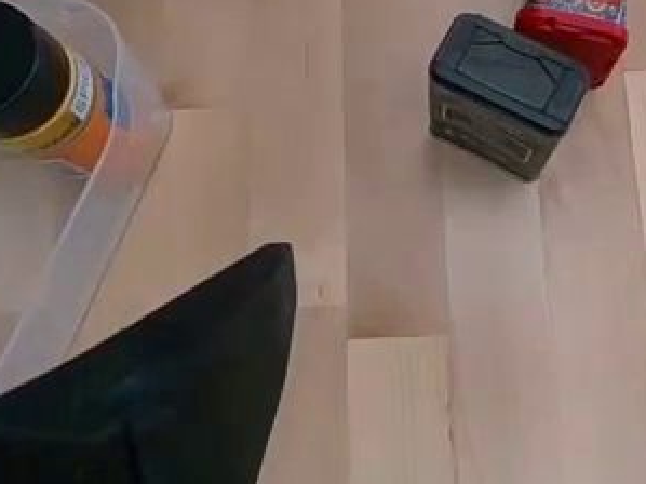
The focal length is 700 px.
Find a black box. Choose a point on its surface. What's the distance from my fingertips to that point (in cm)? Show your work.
Where the fingertips would meet: at (483, 274), depth ≈ 10.9 cm
Black box: at (508, 87), depth ≈ 26.8 cm
Ahead = object depth − fingertip depth = 26.8 − 10.9 = 15.9 cm
Right of the fingertips ≈ 2.5 cm
Down from the fingertips ≈ -4.4 cm
Straight-line distance = √(ahead² + right² + down²) = √(15.9² + 2.5² + (-4.4)²) = 16.7 cm
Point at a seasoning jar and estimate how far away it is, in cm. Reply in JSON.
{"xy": [3, 81], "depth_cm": 23.7}
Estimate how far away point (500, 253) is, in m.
0.331
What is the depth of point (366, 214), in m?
0.338
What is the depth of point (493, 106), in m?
0.269
